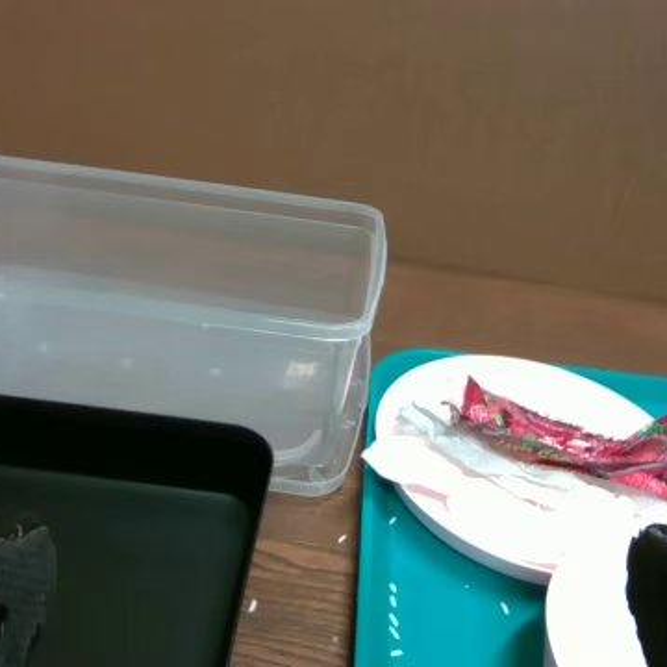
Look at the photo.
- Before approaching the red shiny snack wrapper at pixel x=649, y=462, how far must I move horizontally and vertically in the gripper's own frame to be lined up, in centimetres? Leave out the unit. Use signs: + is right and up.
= 15.6, -12.0
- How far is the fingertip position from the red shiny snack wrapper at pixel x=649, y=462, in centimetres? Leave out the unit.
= 26.4
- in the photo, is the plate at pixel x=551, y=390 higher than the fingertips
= yes
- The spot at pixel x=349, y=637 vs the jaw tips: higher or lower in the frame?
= lower
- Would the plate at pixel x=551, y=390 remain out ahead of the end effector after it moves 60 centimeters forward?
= no
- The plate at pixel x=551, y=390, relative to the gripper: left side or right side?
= right
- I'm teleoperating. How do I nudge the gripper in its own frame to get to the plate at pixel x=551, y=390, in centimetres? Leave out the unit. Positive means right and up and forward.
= 14.2, -14.3, 28.4
